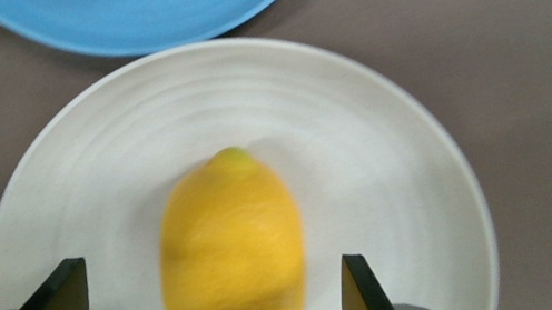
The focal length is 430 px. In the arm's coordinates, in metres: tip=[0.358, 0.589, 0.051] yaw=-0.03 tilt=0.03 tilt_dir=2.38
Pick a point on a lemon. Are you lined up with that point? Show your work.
Lemon: at (232, 256)
Spot straight below the gripper: (216, 253)
Error right in the image ~ 0.006 m
Error up in the image ~ -0.001 m
Image right, in the arm's axes = (cos(yaw), sin(yaw)) = (cos(-0.03), sin(-0.03)) = (1.000, -0.030)
Image up, in the arm's axes = (-sin(yaw), cos(yaw)) = (0.030, 1.000)
Move = error right * image right + error up * image up = 0.006 * (1.000, -0.030) + (-0.001) * (0.030, 1.000) = (0.006, -0.001) m
Target = tip + move = (0.358, 0.589) + (0.006, -0.001) = (0.364, 0.588) m
Length of the move = sqrt(0.006**2 + (-0.001)**2) = 0.006 m
Lined up (within 0.02 m)? 0.006 < 0.02, so yes
